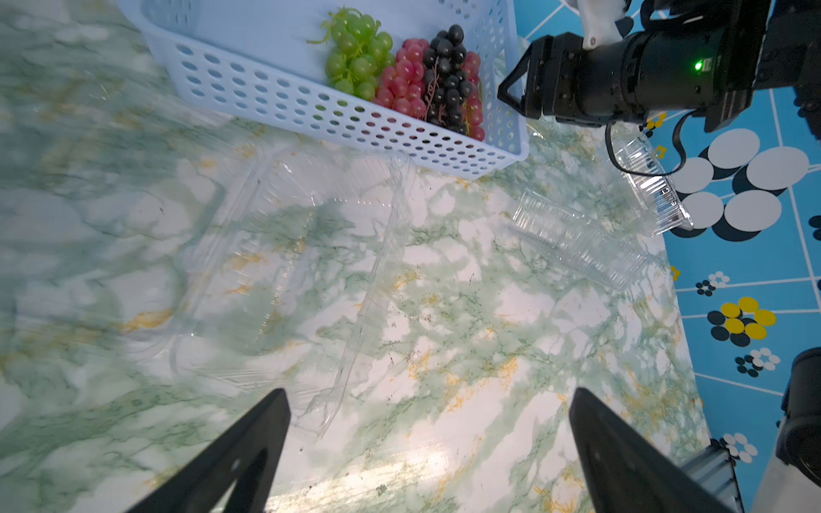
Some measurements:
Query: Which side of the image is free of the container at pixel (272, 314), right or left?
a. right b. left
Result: a.
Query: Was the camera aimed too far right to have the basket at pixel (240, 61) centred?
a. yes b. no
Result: a.
